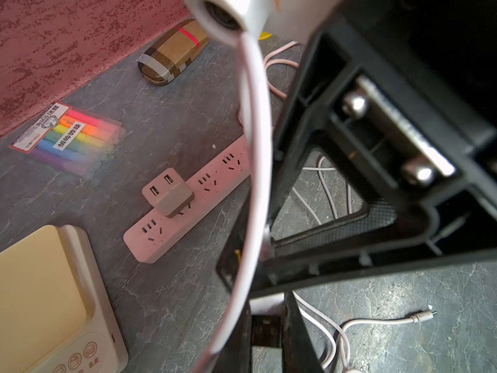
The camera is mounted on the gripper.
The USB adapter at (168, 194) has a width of 4.0 centimetres.
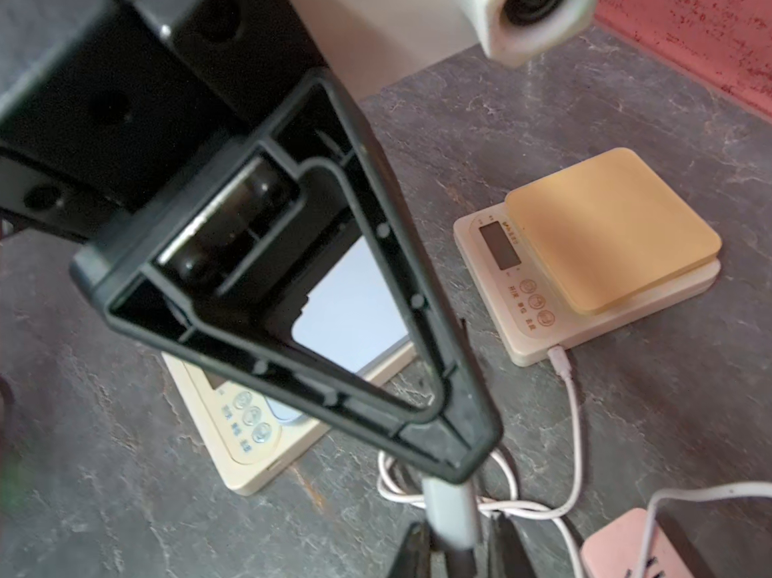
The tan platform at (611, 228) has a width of 12.7 centimetres.
